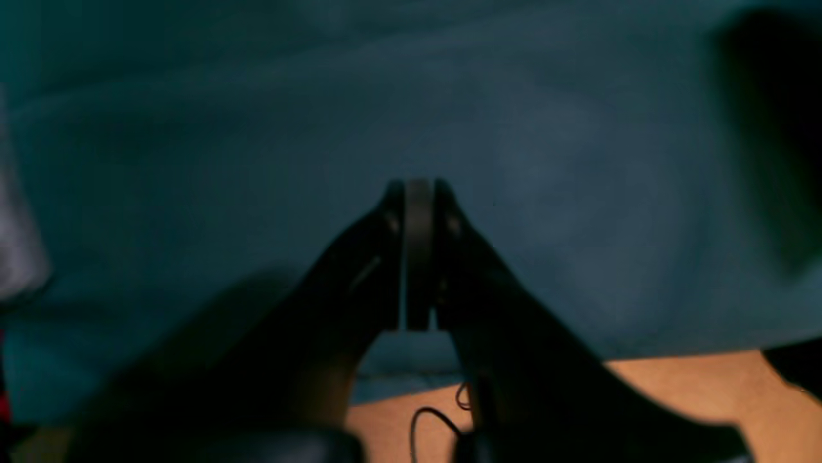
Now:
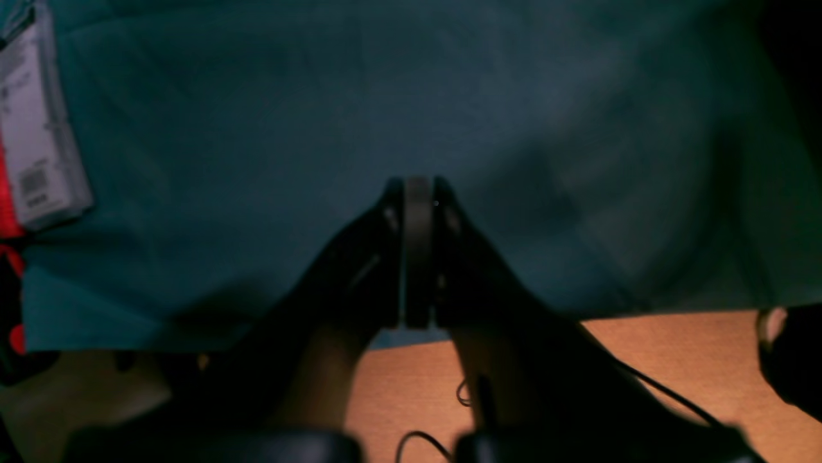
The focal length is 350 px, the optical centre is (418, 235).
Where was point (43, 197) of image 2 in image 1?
[9, 273]
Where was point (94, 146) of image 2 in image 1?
[52, 215]
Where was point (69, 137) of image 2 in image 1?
[24, 209]
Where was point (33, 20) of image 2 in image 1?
out of view
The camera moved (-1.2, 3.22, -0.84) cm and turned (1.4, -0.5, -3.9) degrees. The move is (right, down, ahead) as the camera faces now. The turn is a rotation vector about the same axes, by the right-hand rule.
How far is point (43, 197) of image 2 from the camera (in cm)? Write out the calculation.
In image 1: (9, 273)
Lens distortion: too large to triangulate
Estimated depth ≈ 19.3 cm
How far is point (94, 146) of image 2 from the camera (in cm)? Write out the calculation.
In image 1: (52, 215)
Lens distortion: small
Corrected for the turn = (52, 215) rotated by (-1.4, 0.5, 3.9) degrees = (61, 199)
Disparity in y = 199 - 146 = 53 px
Pixels from centre = 199 - 235 = -36 px
Depth = (focal length × move down - pixels from centre × move ahead) / disparity = (350 × 3.22 - (-36) × (-0.84)) / 53 = (1127 - 30.24) / 53 = 1096.76 / 53 = 20.7 cm
